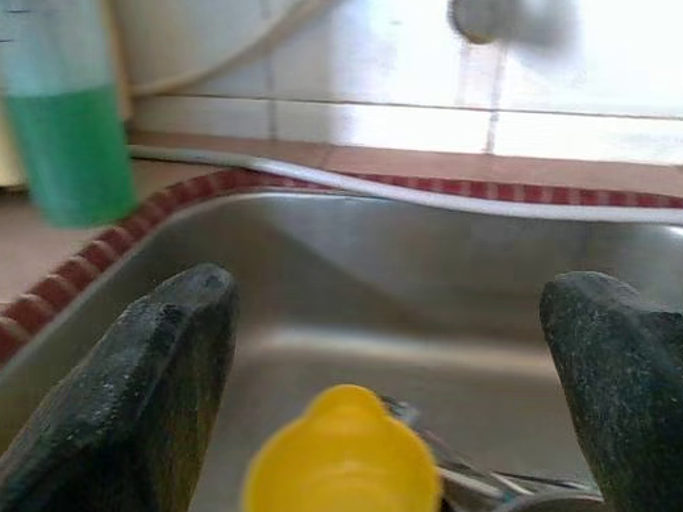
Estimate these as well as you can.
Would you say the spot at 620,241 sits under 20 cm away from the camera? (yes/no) No
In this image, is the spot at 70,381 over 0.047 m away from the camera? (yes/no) Yes
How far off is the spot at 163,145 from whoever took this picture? The camera is 43.8 cm from the spot at 163,145.
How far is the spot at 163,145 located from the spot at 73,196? Best guess: 14.3 cm.
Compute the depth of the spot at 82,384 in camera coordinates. Looks like 6.2 cm.
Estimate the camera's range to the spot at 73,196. Close to 30.7 cm.
